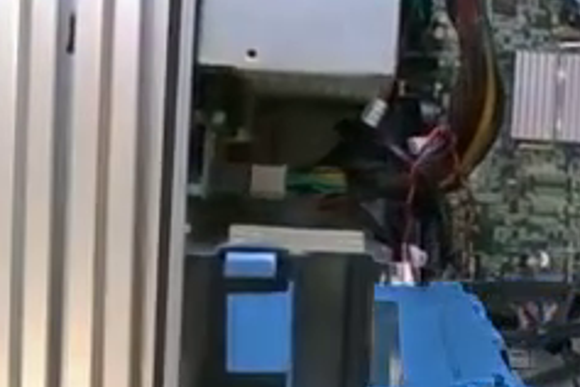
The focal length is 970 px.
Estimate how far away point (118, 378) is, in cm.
48.8
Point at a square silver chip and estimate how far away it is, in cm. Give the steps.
Location: (561, 82)
Edge pixels: (559, 50), (559, 143)
Size in pixels = 143 − 50 = 93 px
Actual size ≈ 4.4 cm
Distance from the camera = focal length × actual size / size in pixels = 970 × 4.4 / 93 = 45.9 cm
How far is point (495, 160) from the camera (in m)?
0.467
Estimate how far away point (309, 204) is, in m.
0.386
